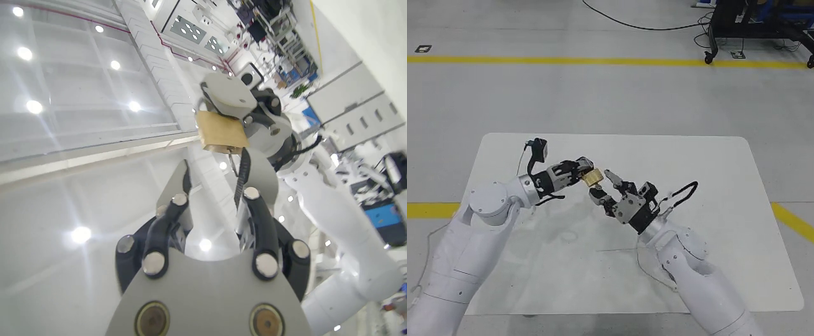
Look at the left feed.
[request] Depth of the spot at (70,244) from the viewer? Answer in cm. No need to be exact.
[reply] 219 cm.
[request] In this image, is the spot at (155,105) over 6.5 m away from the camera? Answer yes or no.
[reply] No.
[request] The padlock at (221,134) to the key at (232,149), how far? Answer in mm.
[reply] 15 mm.
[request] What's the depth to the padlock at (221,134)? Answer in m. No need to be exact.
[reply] 0.12 m.
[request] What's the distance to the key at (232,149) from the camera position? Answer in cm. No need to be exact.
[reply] 12 cm.
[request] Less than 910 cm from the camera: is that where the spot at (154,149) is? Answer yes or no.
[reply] Yes.
